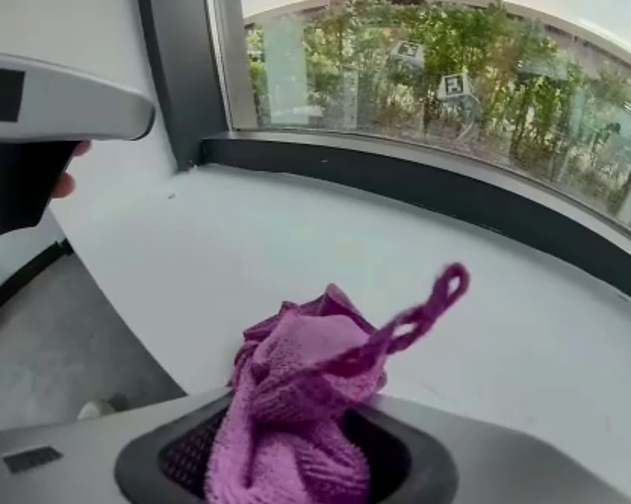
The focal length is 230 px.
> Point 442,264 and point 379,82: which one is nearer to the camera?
point 442,264
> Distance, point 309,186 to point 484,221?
22.4 centimetres
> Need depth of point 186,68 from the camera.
31.0 centimetres
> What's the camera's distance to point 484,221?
23.6 centimetres
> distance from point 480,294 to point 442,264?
4.2 centimetres
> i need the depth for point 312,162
31.6 centimetres
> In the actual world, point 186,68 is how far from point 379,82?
32.4 centimetres
